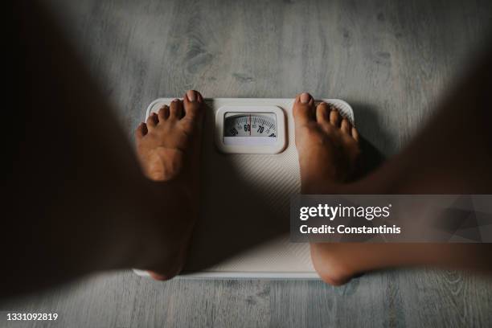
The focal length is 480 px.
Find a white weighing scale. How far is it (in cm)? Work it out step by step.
Position in the image: (247, 191)
Edge pixels: (243, 276), (252, 98)
Span in the image = sqrt((252 - 243)^2 + (276 - 98)^2) = 178 px
True span: about 22.4 cm
Distance from the camera = focal length * true span / span in the image = 480 * 22.4 / 178 = 60.4 cm
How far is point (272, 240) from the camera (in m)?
0.578
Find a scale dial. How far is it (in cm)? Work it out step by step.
Position in the image: (250, 129)
Edge pixels: (215, 128), (284, 130)
Span in the image = sqrt((284 - 215)^2 + (130 - 128)^2) = 69 px
True span: about 9.2 cm
Distance from the camera = focal length * true span / span in the image = 480 * 9.2 / 69 = 64.0 cm
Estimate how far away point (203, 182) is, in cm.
60.7
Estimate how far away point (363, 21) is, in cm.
76.5
